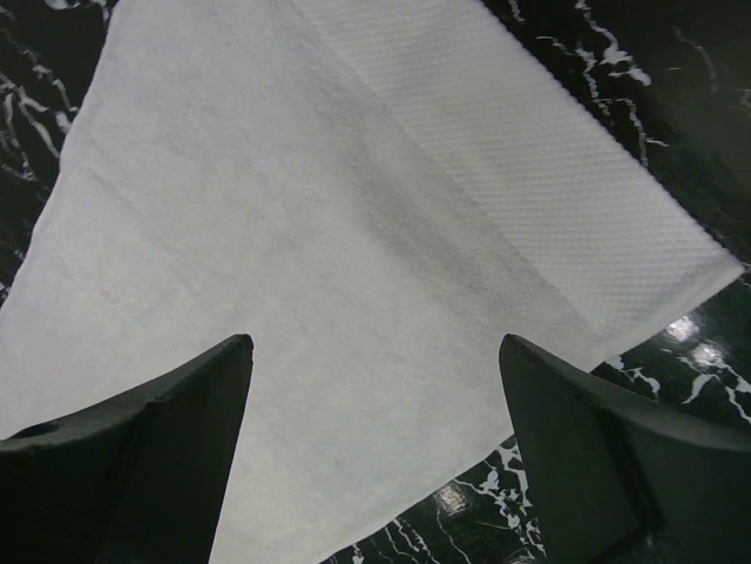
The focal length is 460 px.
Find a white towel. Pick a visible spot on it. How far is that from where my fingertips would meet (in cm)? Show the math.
Where the fingertips would meet: at (374, 347), depth: about 14.9 cm
White towel: at (358, 185), depth: about 29.3 cm
Ahead = object depth - fingertip depth = 29.3 - 14.9 = 14.4 cm
Right of the fingertips: about -1.2 cm
Down from the fingertips: about -8.4 cm
Distance = sqrt(ahead^2 + right^2 + down^2) = sqrt(14.4^2 + (-1.2)^2 + (-8.4)^2) = 16.7 cm
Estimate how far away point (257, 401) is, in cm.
38.5
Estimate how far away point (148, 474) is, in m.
0.084
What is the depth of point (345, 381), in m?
0.346
